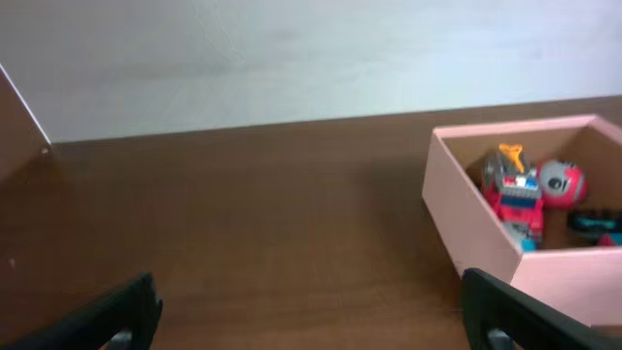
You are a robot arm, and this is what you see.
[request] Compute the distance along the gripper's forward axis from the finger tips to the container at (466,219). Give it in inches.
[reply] about 7.0 in
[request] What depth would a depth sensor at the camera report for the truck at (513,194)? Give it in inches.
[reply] about 12.6 in
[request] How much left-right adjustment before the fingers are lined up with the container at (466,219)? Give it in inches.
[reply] 5.8 in to the right
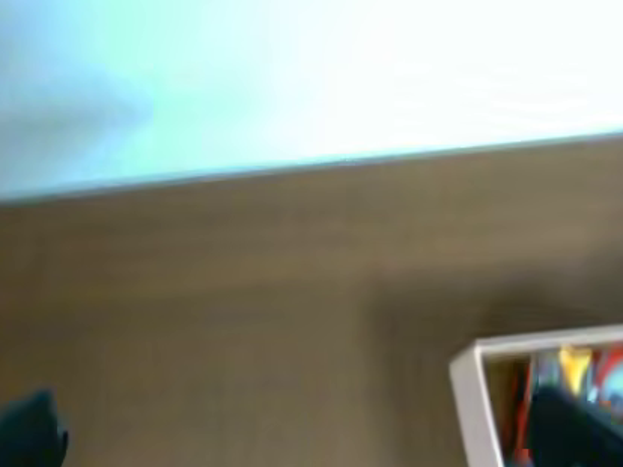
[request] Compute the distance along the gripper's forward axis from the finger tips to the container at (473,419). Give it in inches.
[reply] about 9.3 in
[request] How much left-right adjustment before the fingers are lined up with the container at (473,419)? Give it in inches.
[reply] 5.9 in to the right
